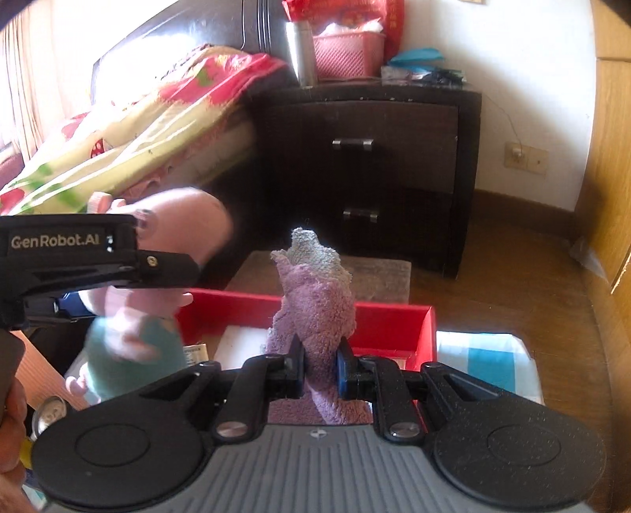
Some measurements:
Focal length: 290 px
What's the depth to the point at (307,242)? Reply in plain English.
From where the picture was taken, the point at (307,242) is about 5.5 inches away.
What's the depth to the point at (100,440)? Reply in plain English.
From where the picture was taken, the point at (100,440) is about 1.6 inches away.
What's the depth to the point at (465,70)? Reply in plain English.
From where the picture was taken, the point at (465,70) is about 25.6 inches away.
